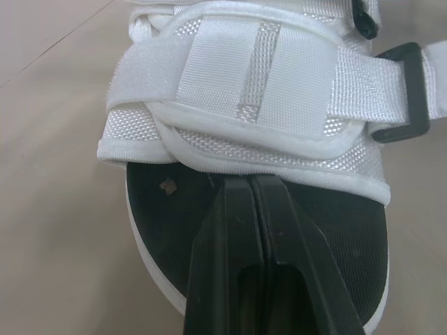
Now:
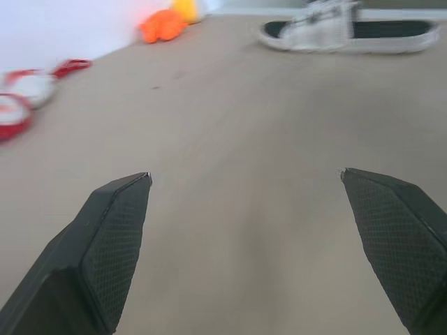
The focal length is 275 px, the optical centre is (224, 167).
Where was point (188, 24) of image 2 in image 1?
out of view
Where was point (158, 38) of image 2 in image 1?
out of view
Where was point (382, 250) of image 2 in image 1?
on the gripper
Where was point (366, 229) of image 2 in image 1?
on the gripper
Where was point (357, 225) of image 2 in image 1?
on the gripper
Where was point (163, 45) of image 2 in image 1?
out of view
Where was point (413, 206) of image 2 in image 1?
on the gripper
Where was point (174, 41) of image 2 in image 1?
out of view
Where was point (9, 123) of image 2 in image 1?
out of view
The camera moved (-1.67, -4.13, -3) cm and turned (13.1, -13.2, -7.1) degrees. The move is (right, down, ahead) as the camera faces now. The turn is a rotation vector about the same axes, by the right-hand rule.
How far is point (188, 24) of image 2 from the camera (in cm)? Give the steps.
Same point in image 1: out of view, so can't triangulate
Depth by eye ≈ 65.7 cm
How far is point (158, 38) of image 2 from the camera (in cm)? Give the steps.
Same point in image 1: out of view, so can't triangulate
Depth by eye ≈ 58.9 cm
